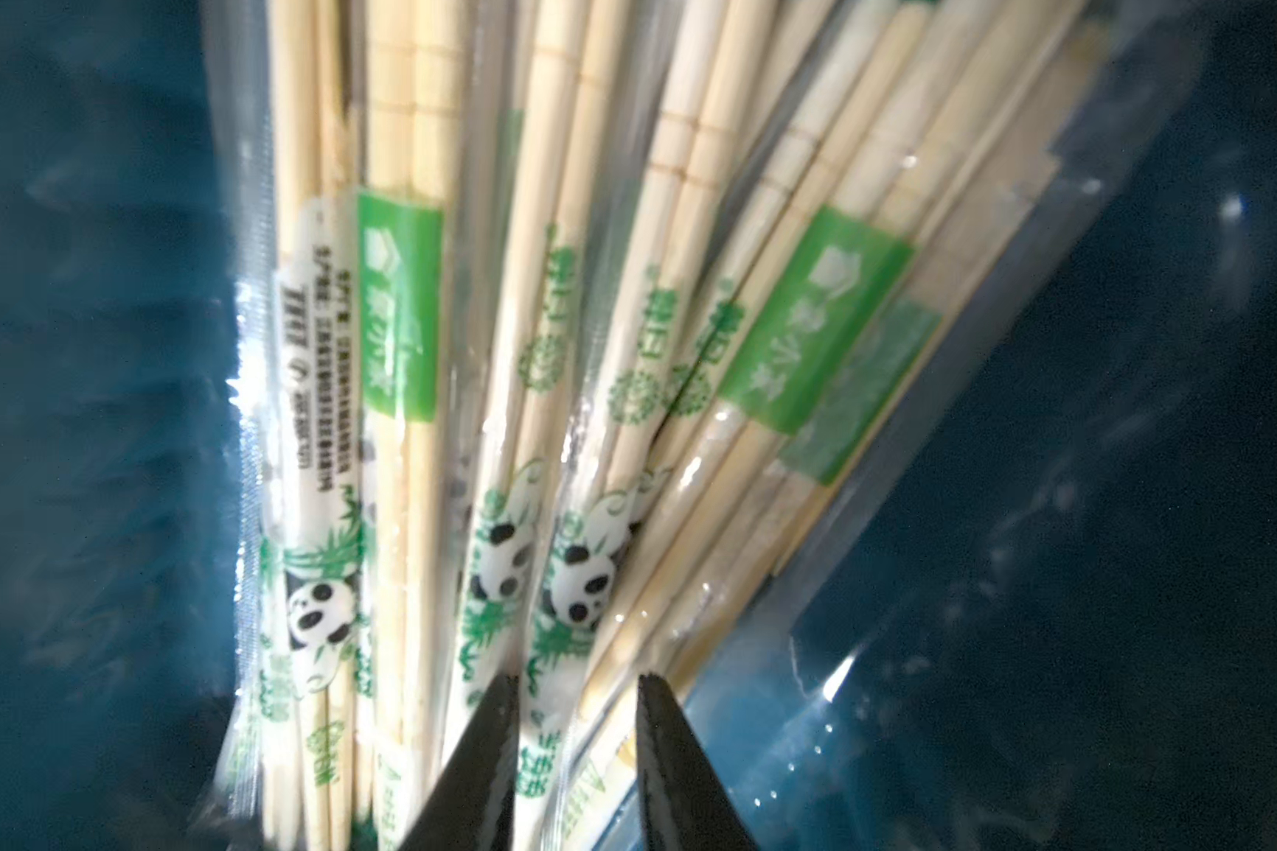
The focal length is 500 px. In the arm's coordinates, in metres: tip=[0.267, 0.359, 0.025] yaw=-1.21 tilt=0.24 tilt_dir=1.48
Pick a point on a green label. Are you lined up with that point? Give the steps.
Green label: pixel (848, 263)
Where the gripper would land: (577, 694)
Gap right in the image: about 0.034 m
Gap up in the image: about 0.076 m
Image right, in the arm's axes = (cos(yaw), sin(yaw)) = (cos(-1.21), sin(-1.21)) = (0.353, -0.936)
Image up, in the arm's axes = (-sin(yaw), cos(yaw)) = (0.936, 0.353)
Move = gap right * image right + gap up * image up = 0.034 * (0.353, -0.936) + 0.076 * (0.936, 0.353) = (0.083, -0.005) m
Goal = tip + move = (0.267, 0.359) + (0.083, -0.005) = (0.350, 0.354) m
Distance to move = sqrt(0.083^2 + (-0.005)^2) = 0.083 m
Lined up (within 0.02 m)? 0.083 >= 0.02, so no
